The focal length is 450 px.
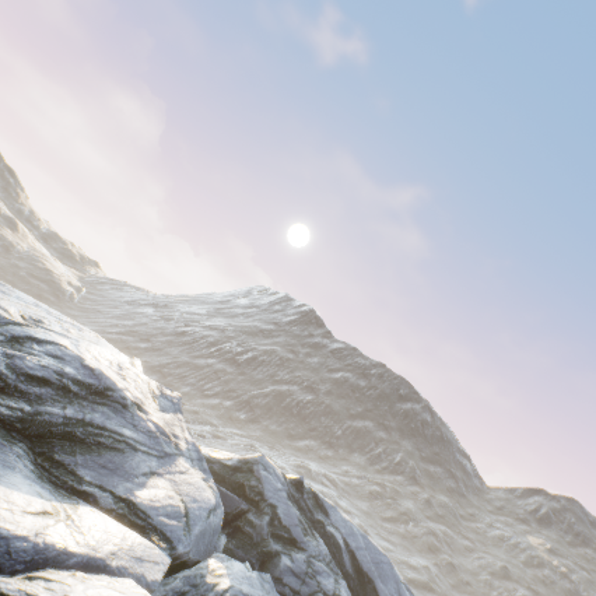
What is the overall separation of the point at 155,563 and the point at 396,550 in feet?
177

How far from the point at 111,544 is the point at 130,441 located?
531cm

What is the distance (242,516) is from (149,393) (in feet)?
26.2

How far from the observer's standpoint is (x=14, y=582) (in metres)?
8.17

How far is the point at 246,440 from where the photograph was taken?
248 feet

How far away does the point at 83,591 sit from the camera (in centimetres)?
876

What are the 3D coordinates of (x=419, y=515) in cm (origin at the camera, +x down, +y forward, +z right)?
(3714, 7220, 2039)

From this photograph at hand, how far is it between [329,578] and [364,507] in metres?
50.6

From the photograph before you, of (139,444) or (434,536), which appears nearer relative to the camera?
(139,444)

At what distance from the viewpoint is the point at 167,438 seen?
1841 cm

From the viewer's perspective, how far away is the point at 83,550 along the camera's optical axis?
33.9ft

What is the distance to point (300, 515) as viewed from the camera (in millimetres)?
22746

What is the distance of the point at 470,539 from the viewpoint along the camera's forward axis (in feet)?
249

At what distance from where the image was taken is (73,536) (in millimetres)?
10621

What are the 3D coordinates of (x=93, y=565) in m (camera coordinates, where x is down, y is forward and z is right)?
(6.45, 10.15, -4.88)

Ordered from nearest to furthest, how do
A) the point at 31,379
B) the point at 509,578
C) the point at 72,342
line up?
the point at 31,379, the point at 72,342, the point at 509,578

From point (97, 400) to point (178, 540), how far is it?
5963 millimetres

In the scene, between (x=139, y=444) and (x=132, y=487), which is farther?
(x=139, y=444)

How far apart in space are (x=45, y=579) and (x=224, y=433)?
68293 mm

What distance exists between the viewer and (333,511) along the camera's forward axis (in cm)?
2485

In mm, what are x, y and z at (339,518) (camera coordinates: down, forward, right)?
(12857, 24696, 2382)

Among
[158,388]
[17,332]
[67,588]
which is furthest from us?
[158,388]

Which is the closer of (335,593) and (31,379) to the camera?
(31,379)
